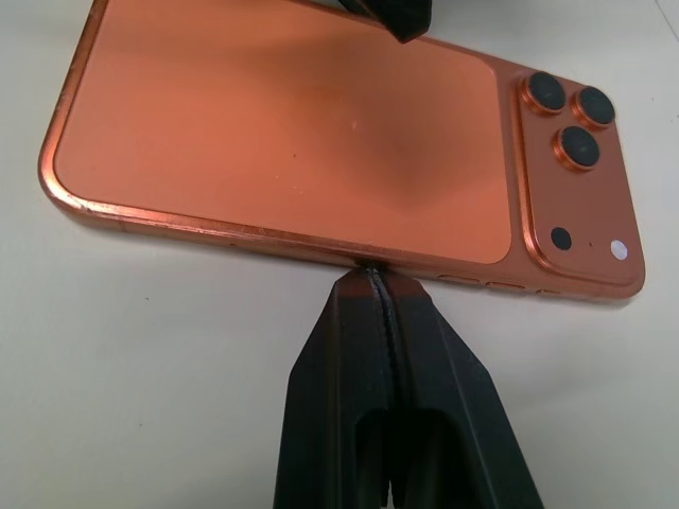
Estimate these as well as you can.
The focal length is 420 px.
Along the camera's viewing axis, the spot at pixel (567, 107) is 0.12 metres out.
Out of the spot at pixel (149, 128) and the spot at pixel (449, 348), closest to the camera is the spot at pixel (449, 348).
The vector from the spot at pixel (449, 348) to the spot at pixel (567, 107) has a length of 0.10 metres.
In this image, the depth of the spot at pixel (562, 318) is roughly 0.11 metres.
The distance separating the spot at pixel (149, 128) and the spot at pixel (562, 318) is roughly 0.11 metres.
